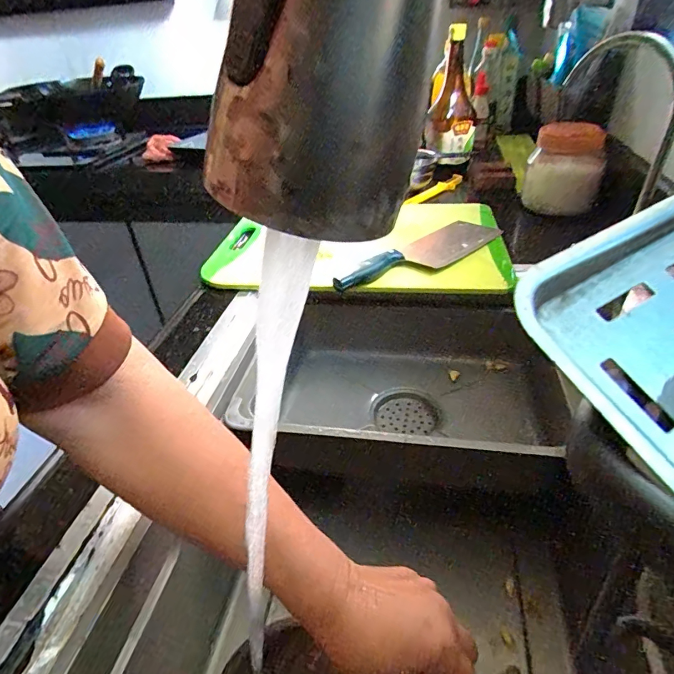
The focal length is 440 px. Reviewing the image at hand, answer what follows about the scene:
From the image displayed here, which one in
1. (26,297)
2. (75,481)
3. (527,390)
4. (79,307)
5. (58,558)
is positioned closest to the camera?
(26,297)

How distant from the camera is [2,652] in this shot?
0.256 meters

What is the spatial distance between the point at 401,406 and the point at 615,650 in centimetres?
30.4

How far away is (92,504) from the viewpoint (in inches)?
13.13

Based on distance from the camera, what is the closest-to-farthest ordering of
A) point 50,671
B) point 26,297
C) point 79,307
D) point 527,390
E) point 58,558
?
point 26,297
point 79,307
point 50,671
point 58,558
point 527,390

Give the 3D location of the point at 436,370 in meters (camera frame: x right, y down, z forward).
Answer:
(0.138, 0.046, 0.613)

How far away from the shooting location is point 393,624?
0.269 metres

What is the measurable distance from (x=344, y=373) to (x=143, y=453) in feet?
1.273

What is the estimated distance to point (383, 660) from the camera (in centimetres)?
26.4

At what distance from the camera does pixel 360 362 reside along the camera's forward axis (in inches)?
24.95

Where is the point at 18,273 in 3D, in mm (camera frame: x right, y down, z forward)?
(-150, -30, 208)

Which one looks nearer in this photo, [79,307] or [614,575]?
[79,307]

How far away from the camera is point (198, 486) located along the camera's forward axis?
0.265m

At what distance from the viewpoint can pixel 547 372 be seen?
559mm

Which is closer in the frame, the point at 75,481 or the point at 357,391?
the point at 75,481

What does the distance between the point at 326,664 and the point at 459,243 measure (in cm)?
52.0

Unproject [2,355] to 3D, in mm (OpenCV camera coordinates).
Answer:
(-164, 9, 216)

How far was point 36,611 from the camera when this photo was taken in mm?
275

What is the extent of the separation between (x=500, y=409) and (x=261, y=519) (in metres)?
0.448

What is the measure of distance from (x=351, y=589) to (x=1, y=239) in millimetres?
272

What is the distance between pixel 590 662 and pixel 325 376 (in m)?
0.405

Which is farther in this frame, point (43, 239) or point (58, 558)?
point (58, 558)

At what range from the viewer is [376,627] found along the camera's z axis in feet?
0.873
